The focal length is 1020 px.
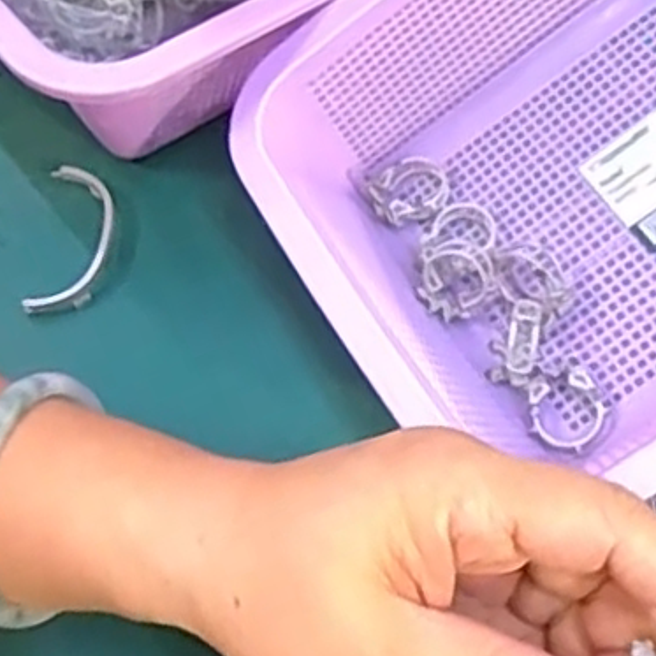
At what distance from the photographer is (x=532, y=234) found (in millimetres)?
378

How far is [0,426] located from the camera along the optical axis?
0.26 m

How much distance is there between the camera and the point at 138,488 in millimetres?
246

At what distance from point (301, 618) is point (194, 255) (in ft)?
0.64

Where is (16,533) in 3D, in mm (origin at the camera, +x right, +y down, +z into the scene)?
(-75, 50, 246)

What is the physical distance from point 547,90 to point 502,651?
0.787 ft

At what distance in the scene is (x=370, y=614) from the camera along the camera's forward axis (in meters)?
0.22

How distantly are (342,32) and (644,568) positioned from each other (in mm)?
214

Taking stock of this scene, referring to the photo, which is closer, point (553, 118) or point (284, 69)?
point (284, 69)

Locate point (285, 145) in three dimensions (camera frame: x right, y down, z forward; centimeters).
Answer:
(-1.5, -6.4, 35.5)

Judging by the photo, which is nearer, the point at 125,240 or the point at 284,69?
the point at 284,69

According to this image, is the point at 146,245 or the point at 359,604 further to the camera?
the point at 146,245

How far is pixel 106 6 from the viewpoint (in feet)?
1.18

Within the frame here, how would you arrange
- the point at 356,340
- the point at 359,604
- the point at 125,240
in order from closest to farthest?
the point at 359,604 < the point at 356,340 < the point at 125,240

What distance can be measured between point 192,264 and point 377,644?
7.89 inches

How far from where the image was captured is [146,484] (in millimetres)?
247

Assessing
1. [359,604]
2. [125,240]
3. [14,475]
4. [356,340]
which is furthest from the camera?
[125,240]

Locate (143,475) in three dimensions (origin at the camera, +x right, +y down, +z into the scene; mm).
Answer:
(-45, 36, 249)

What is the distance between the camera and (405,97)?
38.5cm

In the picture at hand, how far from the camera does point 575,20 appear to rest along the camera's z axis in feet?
1.29

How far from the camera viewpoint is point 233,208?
39.6 cm

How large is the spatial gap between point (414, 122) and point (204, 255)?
3.76 inches

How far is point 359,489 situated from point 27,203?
0.743 feet
